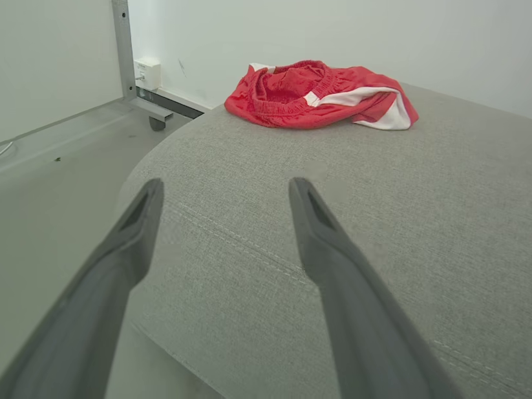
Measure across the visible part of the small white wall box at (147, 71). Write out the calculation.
True size: about 10.8 cm
Edges: (147, 57), (148, 89)
Size in the image = sqrt((148 - 147)^2 + (89 - 57)^2) = 32 px
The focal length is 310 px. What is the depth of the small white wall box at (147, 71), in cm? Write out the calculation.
Depth = focal length * true size / size in the image = 310 * 10.8 / 32 = 104.6 cm
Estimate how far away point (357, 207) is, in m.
0.279
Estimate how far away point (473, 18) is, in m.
0.582
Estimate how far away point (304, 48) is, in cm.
78.7
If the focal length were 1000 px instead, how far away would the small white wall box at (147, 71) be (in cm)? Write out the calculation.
Depth = focal length * true size / size in the image = 1000 * 10.8 / 32 = 337.5 cm
